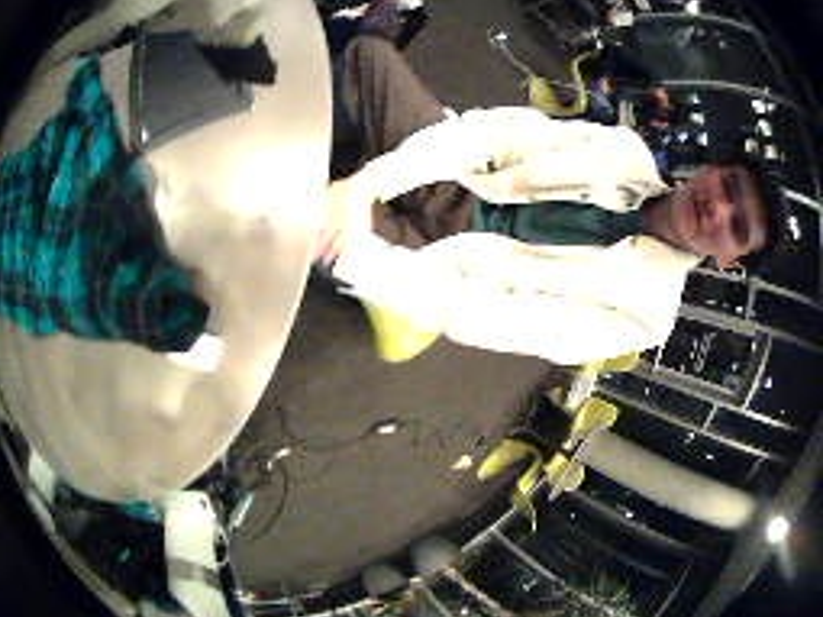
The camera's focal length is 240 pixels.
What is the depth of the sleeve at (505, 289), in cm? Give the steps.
Actual size ≈ 18.3 cm
Edges: (481, 348), (522, 249)
Apparent size = √((522 − 481)² + (348 − 249)²) = 107 px
Depth = focal length × actual size / apparent size = 240 × 18.3 / 107 = 41.0 cm
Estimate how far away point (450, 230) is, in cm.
49.9
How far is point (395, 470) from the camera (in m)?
1.400
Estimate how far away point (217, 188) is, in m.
0.181
